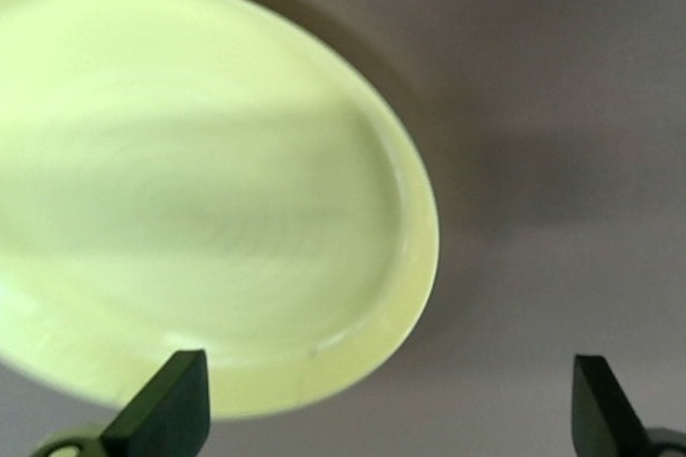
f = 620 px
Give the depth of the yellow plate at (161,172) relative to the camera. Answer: About 21.4 cm.
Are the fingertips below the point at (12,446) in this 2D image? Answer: No.
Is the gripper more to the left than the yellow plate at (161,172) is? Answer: No.
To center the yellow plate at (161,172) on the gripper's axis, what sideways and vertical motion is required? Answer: Left: 8.4 cm, then up: 4.3 cm.
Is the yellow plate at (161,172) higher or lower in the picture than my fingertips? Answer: Higher.
